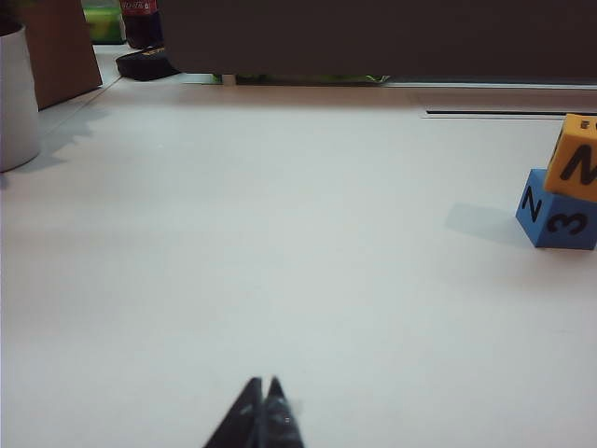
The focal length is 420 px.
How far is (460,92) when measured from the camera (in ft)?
2.358

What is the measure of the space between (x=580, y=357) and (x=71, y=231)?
1.325 ft

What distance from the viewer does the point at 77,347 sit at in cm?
27.2

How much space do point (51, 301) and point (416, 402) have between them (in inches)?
10.13

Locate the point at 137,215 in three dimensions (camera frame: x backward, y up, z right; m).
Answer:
(-0.399, 0.009, -0.159)

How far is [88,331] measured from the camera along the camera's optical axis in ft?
0.926

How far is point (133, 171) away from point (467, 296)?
0.366 meters

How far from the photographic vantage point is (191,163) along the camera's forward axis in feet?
1.605

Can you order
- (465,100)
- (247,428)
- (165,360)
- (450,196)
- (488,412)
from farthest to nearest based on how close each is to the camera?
(465,100) → (450,196) → (165,360) → (488,412) → (247,428)

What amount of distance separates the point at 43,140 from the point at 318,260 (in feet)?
1.359

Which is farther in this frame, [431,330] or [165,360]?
[431,330]

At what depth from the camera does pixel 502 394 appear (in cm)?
24.7

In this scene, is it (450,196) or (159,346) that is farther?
(450,196)

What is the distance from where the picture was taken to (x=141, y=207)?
40.9 centimetres

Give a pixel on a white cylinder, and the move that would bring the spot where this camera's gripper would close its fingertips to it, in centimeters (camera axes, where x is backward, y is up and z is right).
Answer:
(16, 97), offset (-34.6, 17.0, -29.2)

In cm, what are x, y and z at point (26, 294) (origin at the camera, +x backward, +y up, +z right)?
(-31.0, -5.1, -20.4)

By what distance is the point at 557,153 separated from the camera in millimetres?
329

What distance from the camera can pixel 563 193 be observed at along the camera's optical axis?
0.339 meters
